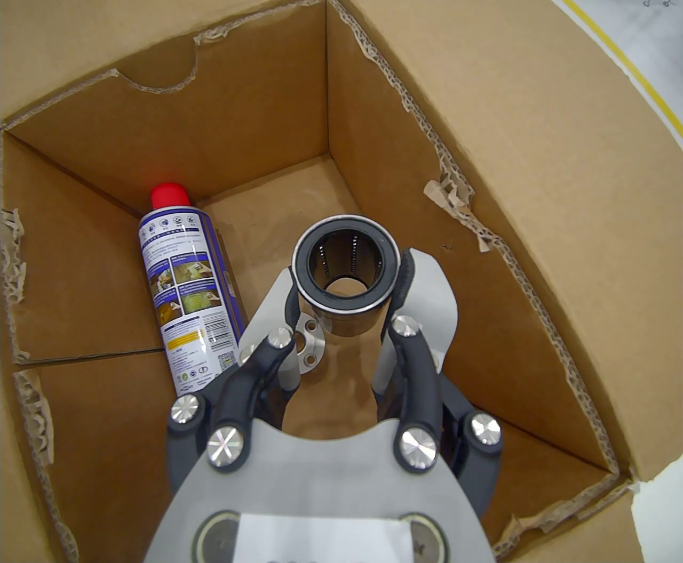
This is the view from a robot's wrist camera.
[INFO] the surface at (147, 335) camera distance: 19.7 cm
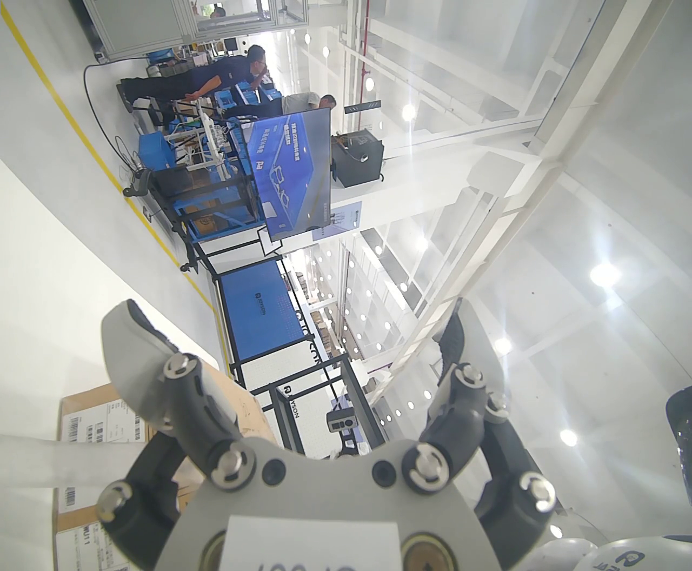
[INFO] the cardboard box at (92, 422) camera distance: 26.1 cm
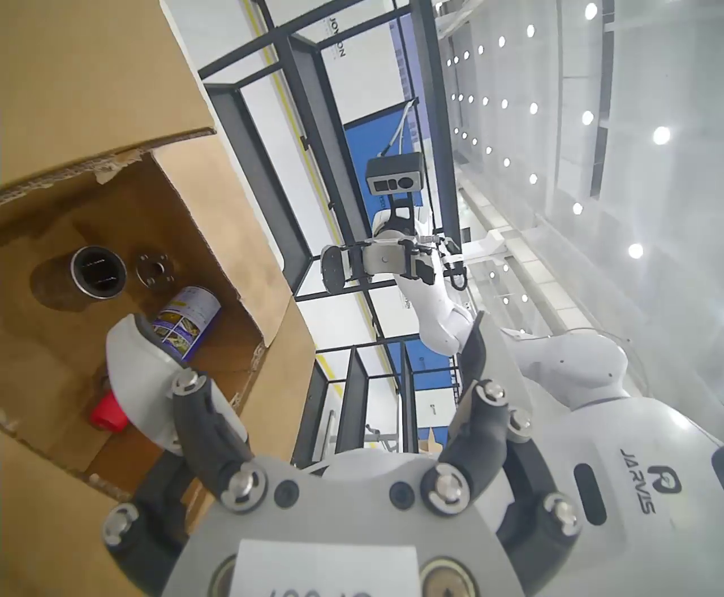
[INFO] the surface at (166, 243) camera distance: 35.3 cm
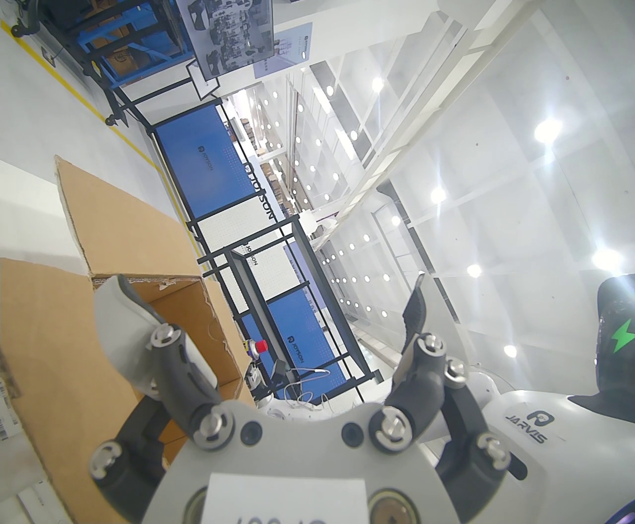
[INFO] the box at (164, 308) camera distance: 48.3 cm
